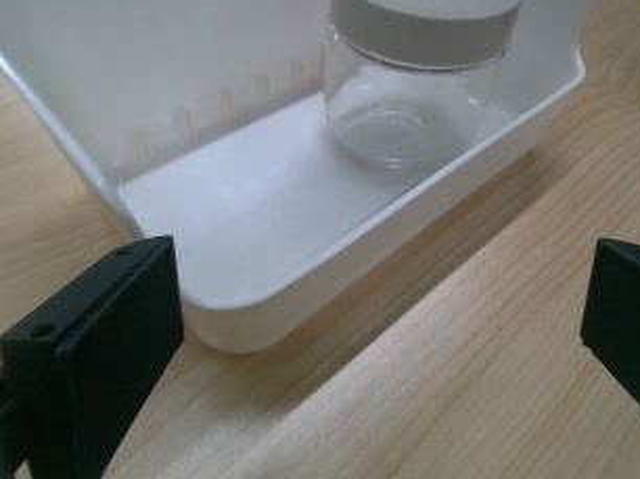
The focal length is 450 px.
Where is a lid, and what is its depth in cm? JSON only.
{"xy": [425, 21], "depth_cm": 16.3}
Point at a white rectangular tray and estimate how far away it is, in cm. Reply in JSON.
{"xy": [162, 67], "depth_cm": 21.2}
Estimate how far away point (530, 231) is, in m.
0.220
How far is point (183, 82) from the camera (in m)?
0.223
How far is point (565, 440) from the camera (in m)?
0.160
